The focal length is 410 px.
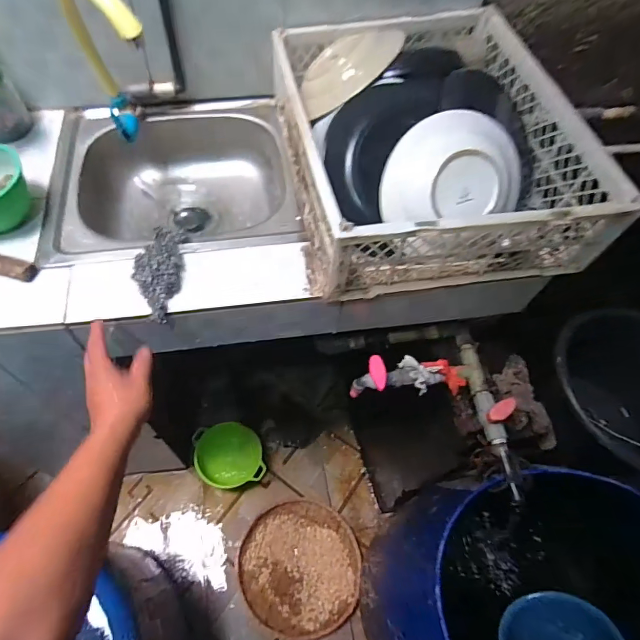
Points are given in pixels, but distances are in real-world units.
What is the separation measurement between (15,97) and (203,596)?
1263 mm

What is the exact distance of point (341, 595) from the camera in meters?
1.132

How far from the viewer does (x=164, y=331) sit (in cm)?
62.4

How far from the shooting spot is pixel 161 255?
59.0 cm

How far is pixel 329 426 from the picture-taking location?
143.8cm

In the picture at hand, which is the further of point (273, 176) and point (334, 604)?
point (334, 604)

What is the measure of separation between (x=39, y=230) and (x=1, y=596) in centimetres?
55.2

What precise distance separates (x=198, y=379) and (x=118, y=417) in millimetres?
1051

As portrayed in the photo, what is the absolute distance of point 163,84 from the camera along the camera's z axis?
0.783 m

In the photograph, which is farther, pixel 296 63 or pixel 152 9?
pixel 296 63

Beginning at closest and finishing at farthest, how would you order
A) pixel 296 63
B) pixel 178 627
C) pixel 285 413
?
pixel 296 63
pixel 178 627
pixel 285 413

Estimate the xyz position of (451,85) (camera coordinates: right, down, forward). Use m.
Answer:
(0.189, -0.341, 0.653)

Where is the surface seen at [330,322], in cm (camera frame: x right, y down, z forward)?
(1.5, 0.5, 68.4)

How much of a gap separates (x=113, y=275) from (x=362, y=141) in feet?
1.380

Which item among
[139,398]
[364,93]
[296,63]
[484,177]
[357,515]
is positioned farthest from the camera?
[357,515]

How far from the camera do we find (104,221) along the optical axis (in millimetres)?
740

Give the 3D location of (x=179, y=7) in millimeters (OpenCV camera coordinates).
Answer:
(-231, -504, 693)

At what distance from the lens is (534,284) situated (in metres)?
0.722

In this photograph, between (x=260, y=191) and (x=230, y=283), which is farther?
(x=260, y=191)

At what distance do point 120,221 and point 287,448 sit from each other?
0.912 m

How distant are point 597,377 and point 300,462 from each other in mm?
891

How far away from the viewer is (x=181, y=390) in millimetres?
1414

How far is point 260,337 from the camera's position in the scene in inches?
26.67
